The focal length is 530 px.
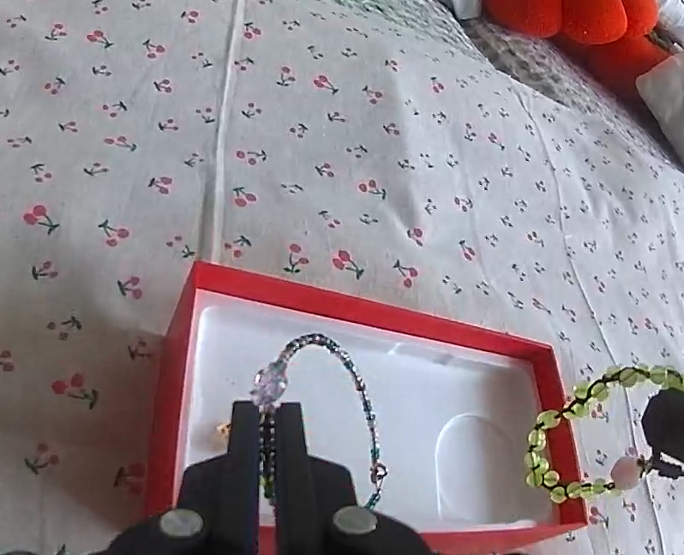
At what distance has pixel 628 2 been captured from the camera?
671 millimetres

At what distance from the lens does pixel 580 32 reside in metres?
0.694

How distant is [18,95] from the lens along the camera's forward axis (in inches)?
9.89

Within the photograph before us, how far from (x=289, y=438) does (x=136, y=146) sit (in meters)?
0.224

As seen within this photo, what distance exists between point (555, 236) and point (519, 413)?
0.227 m

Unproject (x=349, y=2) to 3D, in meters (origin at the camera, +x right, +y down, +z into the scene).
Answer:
(0.015, -0.282, 0.492)

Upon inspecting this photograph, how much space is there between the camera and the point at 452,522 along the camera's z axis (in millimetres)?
193

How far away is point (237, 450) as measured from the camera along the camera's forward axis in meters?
0.096

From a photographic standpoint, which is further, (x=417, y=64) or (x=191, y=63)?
(x=417, y=64)

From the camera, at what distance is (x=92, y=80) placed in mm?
275

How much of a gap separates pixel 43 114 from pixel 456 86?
1.055 feet

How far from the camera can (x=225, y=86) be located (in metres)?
0.318

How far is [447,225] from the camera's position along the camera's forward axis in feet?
1.149

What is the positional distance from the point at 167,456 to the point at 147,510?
0.036 meters

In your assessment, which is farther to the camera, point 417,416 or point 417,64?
point 417,64

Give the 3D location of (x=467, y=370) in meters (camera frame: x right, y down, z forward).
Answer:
(0.059, 0.042, 0.237)

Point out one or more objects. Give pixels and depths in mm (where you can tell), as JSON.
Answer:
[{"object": "green bead bracelet", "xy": [537, 438]}, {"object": "red box", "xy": [177, 400], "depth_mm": 153}, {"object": "thin purple-and-teal beaded bracelet", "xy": [366, 408]}]

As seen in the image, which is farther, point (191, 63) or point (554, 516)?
point (191, 63)
